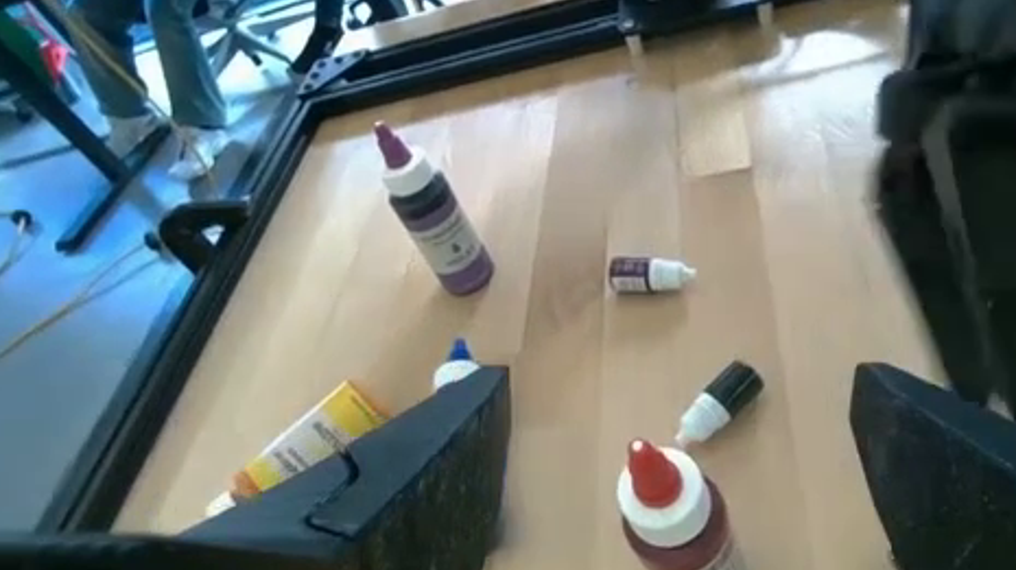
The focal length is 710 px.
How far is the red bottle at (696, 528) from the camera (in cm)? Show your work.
True span ~ 3.1 cm
Opposite edges: (641, 556), (727, 513)
Apparent span = sqrt((727 - 641)**2 + (556 - 513)**2) = 96 px
Depth = focal length * true span / apparent span = 710 * 3.1 / 96 = 22.9 cm
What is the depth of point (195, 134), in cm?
291.7
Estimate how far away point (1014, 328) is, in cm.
15.8
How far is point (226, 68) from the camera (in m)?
3.278
